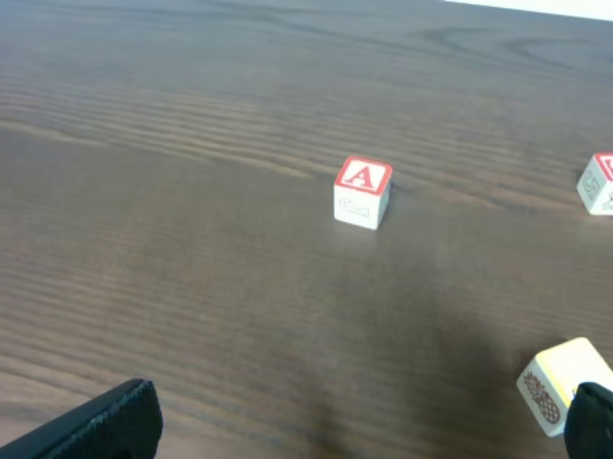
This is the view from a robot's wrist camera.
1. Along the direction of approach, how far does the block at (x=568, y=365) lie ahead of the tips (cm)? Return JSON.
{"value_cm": 8.5}
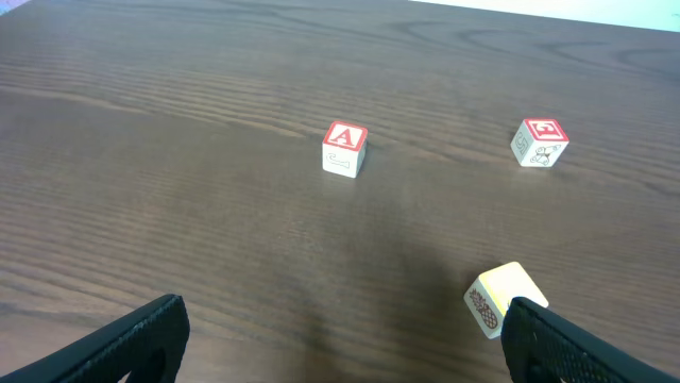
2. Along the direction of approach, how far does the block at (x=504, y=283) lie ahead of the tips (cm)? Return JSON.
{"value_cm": 8.5}
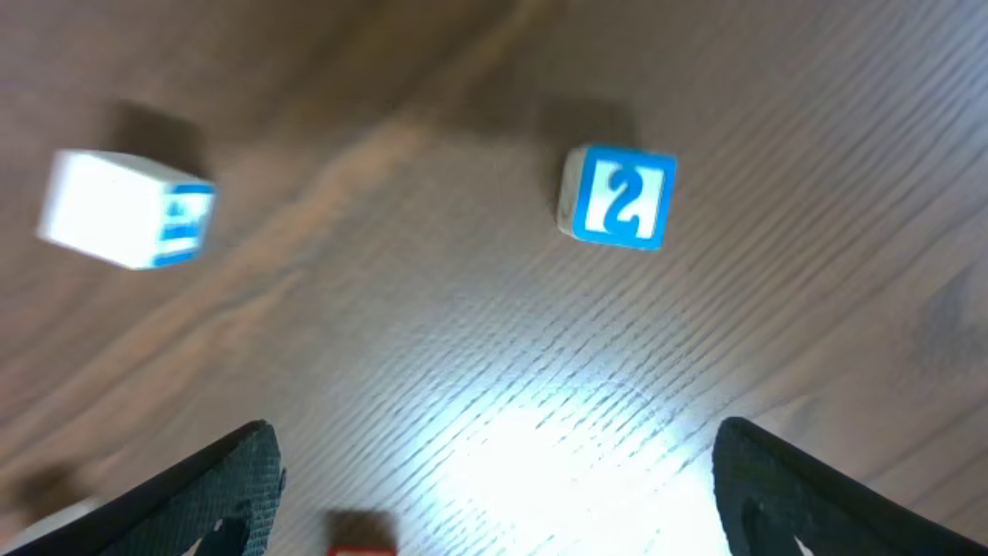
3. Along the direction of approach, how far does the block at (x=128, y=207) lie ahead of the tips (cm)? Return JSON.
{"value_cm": 7.6}
